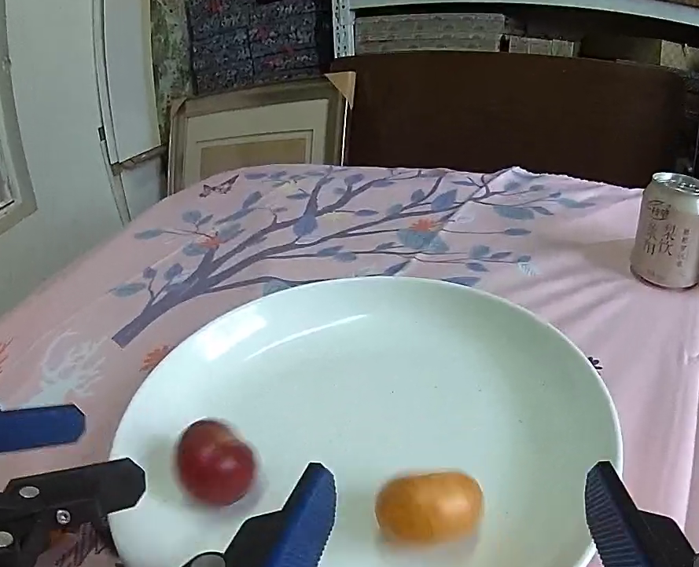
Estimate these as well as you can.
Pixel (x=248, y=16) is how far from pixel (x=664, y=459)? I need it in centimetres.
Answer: 160.6 centimetres
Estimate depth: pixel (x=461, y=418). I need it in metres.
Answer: 0.251 metres
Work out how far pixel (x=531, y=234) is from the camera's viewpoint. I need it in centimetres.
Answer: 44.9 centimetres
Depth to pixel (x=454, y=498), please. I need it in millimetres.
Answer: 172 millimetres
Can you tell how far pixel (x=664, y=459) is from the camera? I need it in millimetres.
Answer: 202 millimetres
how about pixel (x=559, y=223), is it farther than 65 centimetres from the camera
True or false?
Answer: false
